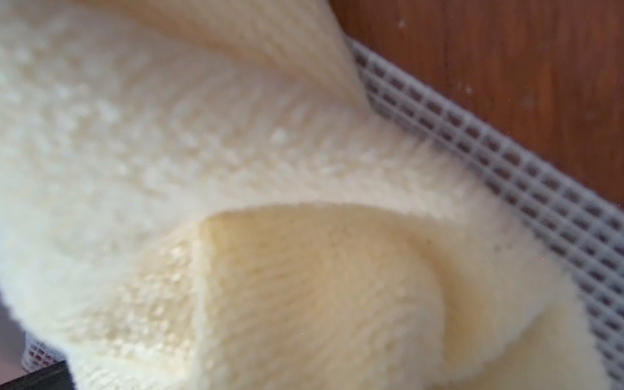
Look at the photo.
Relative to the camera, the spot at <539, 244> sits at a depth of 6.4 centimetres.
Relative to the camera, the spot at <65, 343> sits at a depth of 9.1 centimetres.
Relative to the camera, the spot at <559, 142> sits at a depth of 5.7 centimetres.
Relative to the camera, the spot at <71, 295> sits at a depth of 8.1 centimetres.
Relative to the camera, the spot at <46, 330> sits at a depth of 8.9 centimetres.
Relative to the camera, the spot at <601, 274> sits at a depth of 6.1 centimetres.
